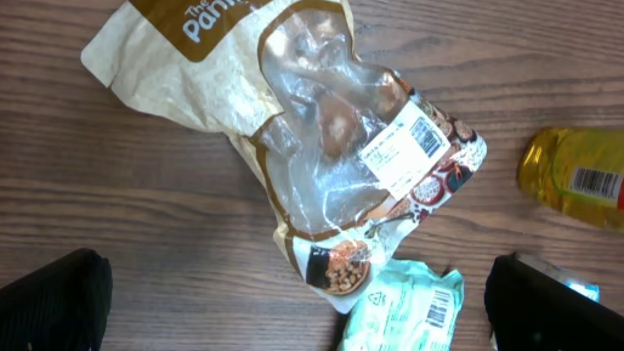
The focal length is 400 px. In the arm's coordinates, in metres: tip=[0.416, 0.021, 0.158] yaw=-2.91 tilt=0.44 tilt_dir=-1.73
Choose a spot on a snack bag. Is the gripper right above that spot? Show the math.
Snack bag: pixel (222, 54)
Going straight down, the gripper lands at: (249, 171)
Gap right in the image ~ -0.017 m
Gap up in the image ~ 0.068 m
Image right, in the arm's axes = (cos(yaw), sin(yaw)) = (cos(-2.91), sin(-2.91)) = (-0.973, -0.230)
Image up, in the arm's axes = (-sin(yaw), cos(yaw)) = (0.230, -0.973)
Move = gap right * image right + gap up * image up = -0.017 * (-0.973, -0.230) + 0.068 * (0.230, -0.973) = (0.032, -0.062) m
Goal = tip + move = (0.416, 0.021) + (0.032, -0.062) = (0.448, -0.041) m
Length of the move = sqrt(0.032**2 + (-0.062)**2) = 0.070 m
Lined up (within 0.02 m)? 0.070 >= 0.02, so no
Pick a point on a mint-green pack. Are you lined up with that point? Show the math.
Mint-green pack: pixel (408, 307)
Going straight down, the gripper lands at: (249, 171)
Gap right in the image ~ 0.103 m
Gap up in the image ~ -0.089 m
Image right, in the arm's axes = (cos(yaw), sin(yaw)) = (cos(-2.91), sin(-2.91)) = (-0.973, -0.230)
Image up, in the arm's axes = (-sin(yaw), cos(yaw)) = (0.230, -0.973)
Move = gap right * image right + gap up * image up = 0.103 * (-0.973, -0.230) + (-0.089) * (0.230, -0.973) = (-0.121, 0.063) m
Goal = tip + move = (0.416, 0.021) + (-0.121, 0.063) = (0.295, 0.084) m
Length of the move = sqrt((-0.121)**2 + 0.063**2) = 0.136 m
Lined up (within 0.02 m)? 0.136 >= 0.02, so no
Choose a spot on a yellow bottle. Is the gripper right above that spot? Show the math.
Yellow bottle: pixel (602, 174)
Going straight down, the gripper lands at: (249, 171)
Gap right in the image ~ 0.201 m
Gap up in the image ~ 0.005 m
Image right, in the arm's axes = (cos(yaw), sin(yaw)) = (cos(-2.91), sin(-2.91)) = (-0.973, -0.230)
Image up, in the arm's axes = (-sin(yaw), cos(yaw)) = (0.230, -0.973)
Move = gap right * image right + gap up * image up = 0.201 * (-0.973, -0.230) + 0.005 * (0.230, -0.973) = (-0.194, -0.051) m
Goal = tip + move = (0.416, 0.021) + (-0.194, -0.051) = (0.222, -0.030) m
Length of the move = sqrt((-0.194)**2 + (-0.051)**2) = 0.201 m
Lined up (within 0.02 m)? 0.201 >= 0.02, so no
